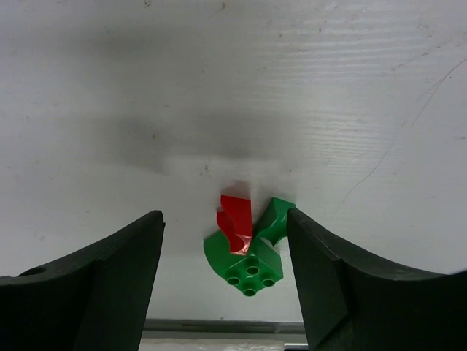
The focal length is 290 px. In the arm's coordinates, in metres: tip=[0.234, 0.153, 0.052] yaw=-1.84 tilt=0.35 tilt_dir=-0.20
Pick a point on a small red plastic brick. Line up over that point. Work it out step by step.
Small red plastic brick: at (234, 218)
Where the gripper would land: (227, 185)
Error right in the image ≈ 0.005 m
Error up in the image ≈ -0.013 m
Image right, in the arm's axes = (cos(yaw), sin(yaw)) = (cos(-1.84), sin(-1.84)) = (-0.266, -0.964)
Image up, in the arm's axes = (-sin(yaw), cos(yaw)) = (0.964, -0.266)
Move = error right × image right + error up × image up = 0.005 × (-0.266, -0.964) + (-0.013) × (0.964, -0.266) = (-0.014, -0.001) m
New position = tip + move = (0.234, 0.153) + (-0.014, -0.001) = (0.220, 0.152) m
Length of the move = √((-0.014)² + (-0.001)²) = 0.014 m
Already lined up (within 0.02 m)? 0.014 < 0.02, so yes
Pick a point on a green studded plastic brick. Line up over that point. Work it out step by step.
Green studded plastic brick: at (249, 267)
Where the gripper would land: (227, 185)
Error right in the image ≈ 0.013 m
Error up in the image ≈ -0.046 m
Image right, in the arm's axes = (cos(yaw), sin(yaw)) = (cos(-1.84), sin(-1.84)) = (-0.266, -0.964)
Image up, in the arm's axes = (-sin(yaw), cos(yaw)) = (0.964, -0.266)
Move = error right × image right + error up × image up = 0.013 × (-0.266, -0.964) + (-0.046) × (0.964, -0.266) = (-0.048, 0.000) m
New position = tip + move = (0.234, 0.153) + (-0.048, 0.000) = (0.186, 0.153) m
Length of the move = √((-0.048)² + 0.000²) = 0.048 m
Already lined up (within 0.02 m)? 0.048 ≥ 0.02, so no
